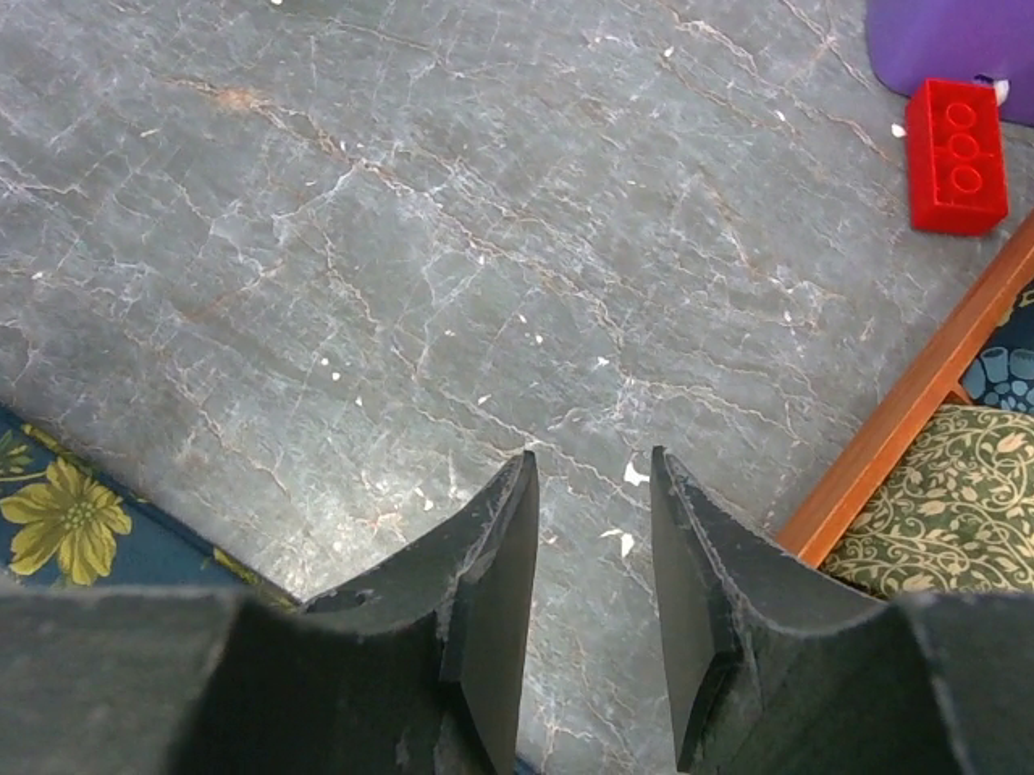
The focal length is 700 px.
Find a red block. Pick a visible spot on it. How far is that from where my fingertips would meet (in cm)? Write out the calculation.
Where the fingertips would meet: pixel (593, 468), depth ≈ 15.0 cm
Red block: pixel (958, 186), depth ≈ 28.2 cm
Forward = object depth − fingertip depth = 28.2 − 15.0 = 13.2 cm
Right of the fingertips ≈ 14.7 cm
Down from the fingertips ≈ -9.9 cm
Straight-line distance = √(forward² + right² + down²) = √(13.2² + 14.7² + (-9.9)²) = 22.1 cm
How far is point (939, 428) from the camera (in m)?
0.219
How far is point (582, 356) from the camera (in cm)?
27.2
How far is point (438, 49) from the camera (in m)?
0.311
